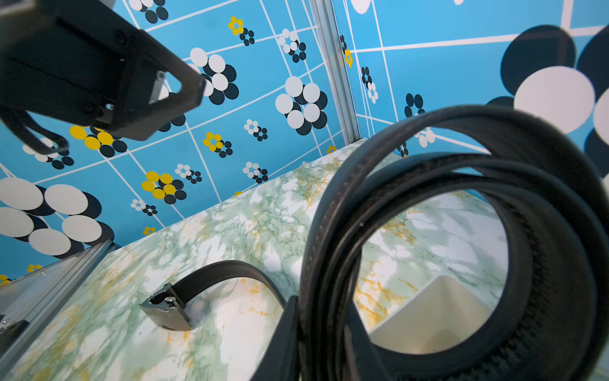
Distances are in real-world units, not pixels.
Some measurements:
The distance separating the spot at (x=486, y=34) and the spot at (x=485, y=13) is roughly 18 millimetres.
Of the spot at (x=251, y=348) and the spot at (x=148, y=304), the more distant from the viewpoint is the spot at (x=148, y=304).
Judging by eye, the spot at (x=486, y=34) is 220 millimetres from the camera.
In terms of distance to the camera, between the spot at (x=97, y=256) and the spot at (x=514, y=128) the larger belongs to the spot at (x=97, y=256).
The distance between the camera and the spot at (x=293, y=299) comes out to 78 millimetres.
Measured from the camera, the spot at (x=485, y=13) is 213 millimetres away.
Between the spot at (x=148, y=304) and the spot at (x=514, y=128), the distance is 375 millimetres.
